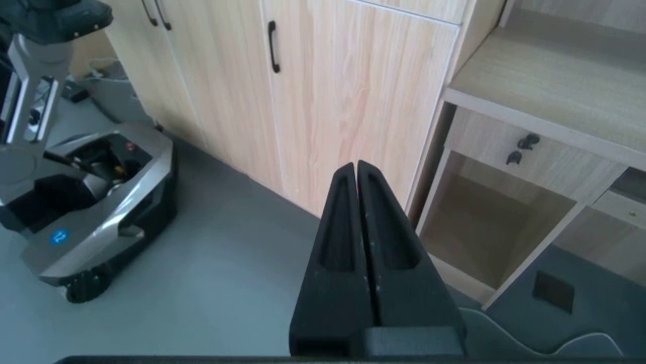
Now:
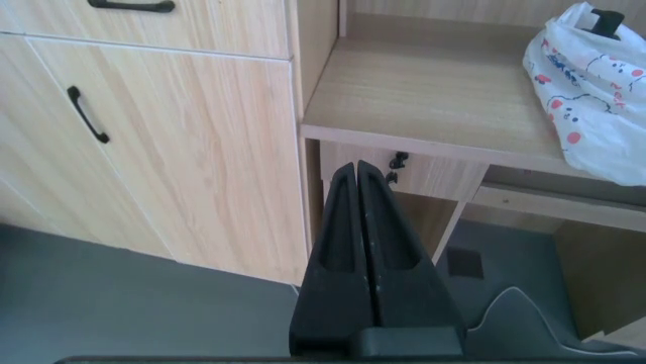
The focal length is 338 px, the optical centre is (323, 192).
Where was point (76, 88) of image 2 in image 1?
[274, 22]
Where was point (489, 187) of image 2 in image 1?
[617, 194]
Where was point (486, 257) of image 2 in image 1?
[580, 293]
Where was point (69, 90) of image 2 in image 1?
[269, 23]
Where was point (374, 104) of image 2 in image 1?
[520, 87]
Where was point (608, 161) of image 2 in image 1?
out of view
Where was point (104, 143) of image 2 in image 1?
[275, 72]
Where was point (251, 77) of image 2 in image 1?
[420, 35]
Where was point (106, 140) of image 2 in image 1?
[277, 70]
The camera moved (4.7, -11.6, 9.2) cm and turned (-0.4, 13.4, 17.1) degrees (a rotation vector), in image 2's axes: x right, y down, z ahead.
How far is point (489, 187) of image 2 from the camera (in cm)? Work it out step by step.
Match in image 1: (617, 194)
Lens distortion: small
Corrected for the turn = (617, 194) rotated by (0.4, -13.4, -17.1) degrees = (491, 128)
Parallax in y = 128 - 187 = -59 px
Pixels from centre = 128 - 192 = -64 px
Depth = (focal length · move down - pixels from centre · move ahead) / parallax = (338 · (-11.6) - (-64) · 9.2) / (-59) = (-3920.8 - (-588.8)) / (-59) = -3332 / (-59) = 56.5 cm
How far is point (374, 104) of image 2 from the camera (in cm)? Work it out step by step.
Match in image 1: (520, 87)
Lens distortion: small
Corrected for the turn = (520, 87) rotated by (0.4, -13.4, -17.1) degrees = (392, 56)
Parallax in y = 56 - 104 = -48 px
Pixels from centre = 56 - 192 = -136 px
Depth = (focal length · move down - pixels from centre · move ahead) / parallax = (338 · (-11.6) - (-136) · 9.2) / (-48) = (-3920.8 - (-1251.2)) / (-48) = -2669.6 / (-48) = 55.6 cm
